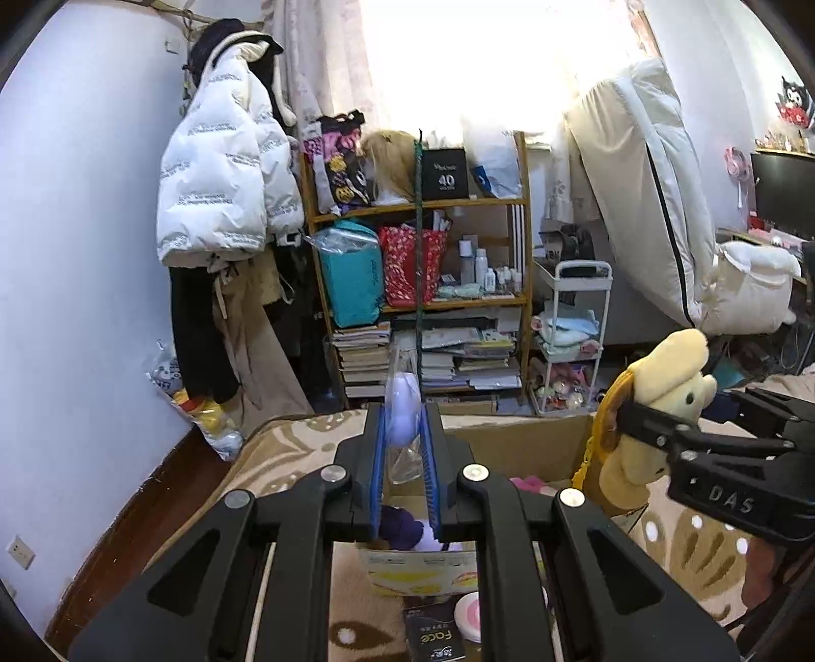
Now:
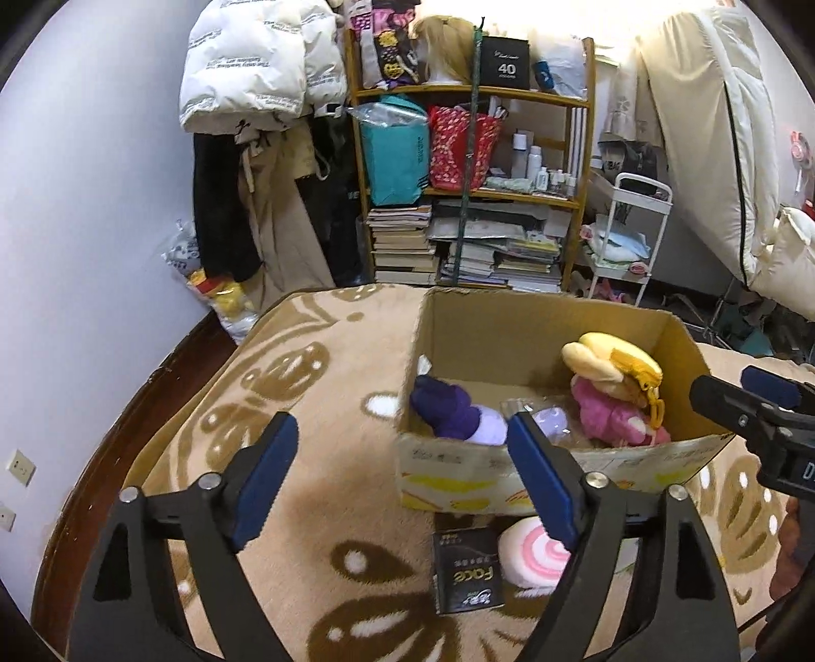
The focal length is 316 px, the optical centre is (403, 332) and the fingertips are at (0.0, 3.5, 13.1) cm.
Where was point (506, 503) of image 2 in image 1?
[452, 585]
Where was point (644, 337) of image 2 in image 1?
[568, 443]
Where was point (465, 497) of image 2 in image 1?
[421, 583]
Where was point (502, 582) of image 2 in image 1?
[462, 640]
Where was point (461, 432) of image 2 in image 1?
[410, 541]
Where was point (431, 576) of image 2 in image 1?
[405, 640]
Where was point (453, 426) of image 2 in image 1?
[403, 538]
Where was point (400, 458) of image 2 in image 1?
[364, 561]
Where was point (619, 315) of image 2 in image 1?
[535, 430]
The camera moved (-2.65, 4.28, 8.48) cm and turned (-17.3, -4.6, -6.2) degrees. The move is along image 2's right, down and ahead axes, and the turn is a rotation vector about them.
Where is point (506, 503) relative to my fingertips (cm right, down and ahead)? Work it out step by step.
Match in image 1: (452, 585)
Lens distortion: too large to triangulate
Estimated depth ≈ 18.3 cm
Right of the camera ≈ 7.0 cm
Down from the camera ≈ 11.7 cm
Offset = (right, down, depth) − fingertips = (7.0, 11.7, 18.3) − (0.0, 3.5, 13.1) = (7.0, 8.2, 5.2) cm
Would the fingertips close on that exact spot? no
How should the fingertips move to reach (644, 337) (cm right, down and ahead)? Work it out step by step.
Match in image 1: (568, 443)
Lens distortion: too large to triangulate
Estimated depth ≈ 23.8 cm
Right of the camera ≈ 23.3 cm
Down from the camera ≈ 0.6 cm
Offset = (right, down, depth) − fingertips = (23.3, 0.6, 23.8) − (0.0, 3.5, 13.1) = (23.3, -2.9, 10.7) cm
Would the fingertips close on that exact spot? no
